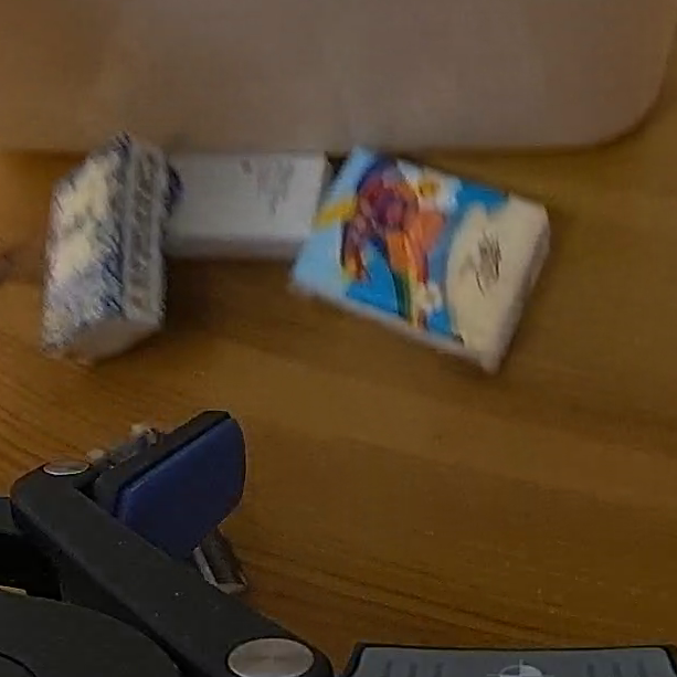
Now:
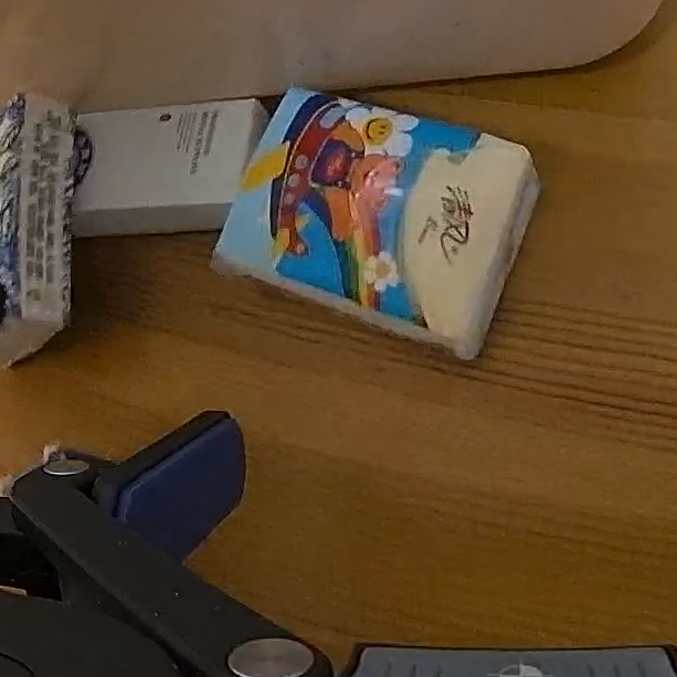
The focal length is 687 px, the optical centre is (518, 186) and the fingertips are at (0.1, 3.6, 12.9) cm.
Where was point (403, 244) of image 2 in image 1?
[447, 278]
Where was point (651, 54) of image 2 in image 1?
[646, 139]
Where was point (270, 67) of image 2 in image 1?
[336, 132]
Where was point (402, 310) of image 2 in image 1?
[444, 329]
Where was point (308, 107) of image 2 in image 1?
[373, 167]
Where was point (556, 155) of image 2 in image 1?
[567, 214]
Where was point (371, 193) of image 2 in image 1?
[423, 237]
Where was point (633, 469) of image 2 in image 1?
[623, 464]
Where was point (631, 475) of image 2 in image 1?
[621, 468]
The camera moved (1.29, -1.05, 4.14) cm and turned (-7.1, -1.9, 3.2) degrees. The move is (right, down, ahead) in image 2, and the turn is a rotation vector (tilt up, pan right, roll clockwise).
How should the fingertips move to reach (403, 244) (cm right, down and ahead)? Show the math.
Match in image 1: (447, 278)
Lens distortion: small
Corrected for the turn = (447, 278) rotated by (7.1, 1.9, -3.2) degrees = (473, 195)
Disparity in x = 473 - 403 = 70 px
Pixels from centre = 473 - 518 = -45 px
Depth = (focal length * move right - pixels from centre * move ahead) / disparity = (687 * 1.29 - (-45) * 4.14) / 70 = (886.23 - (-186.3)) / 70 = 1072.53 / 70 = 15.3 cm
Right of the camera = (x - centre x) * depth / focal length = (403 - 518) * 15.3 / 687 = -2.6 cm
Down from the camera = (y - centre y) * depth / focal length = (244 - 186) * 15.3 / 687 = 1.3 cm
Offset = (right, down, depth) - fingertips = (-2.6, 1.3, 15.3) - (0.1, 3.6, 12.9) = (-2.7, -2.3, 2.4) cm
Is that point where the fingertips would close? no
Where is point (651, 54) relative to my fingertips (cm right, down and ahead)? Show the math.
Match in image 1: (646, 139)
Lens distortion: small
Corrected for the turn = (646, 139) rotated by (7.1, 1.9, -3.2) degrees = (667, 44)
Disparity in x = 667 - 651 = 16 px
Pixels from centre = 667 - 518 = 149 px
Depth = (focal length * move right - pixels from centre * move ahead) / disparity = (687 * 1.29 - 149 * 4.14) / 16 = (886.23 - 616.86) / 16 = 269.37 / 16 = 16.8 cm
Right of the camera = (x - centre x) * depth / focal length = (651 - 518) * 16.8 / 687 = 3.3 cm
Down from the camera = (y - centre y) * depth / focal length = (54 - 186) * 16.8 / 687 = -3.2 cm
Offset = (right, down, depth) - fingertips = (3.3, -3.2, 16.8) - (0.1, 3.6, 12.9) = (3.2, -6.8, 3.9) cm
Is that point where the fingertips would close? no
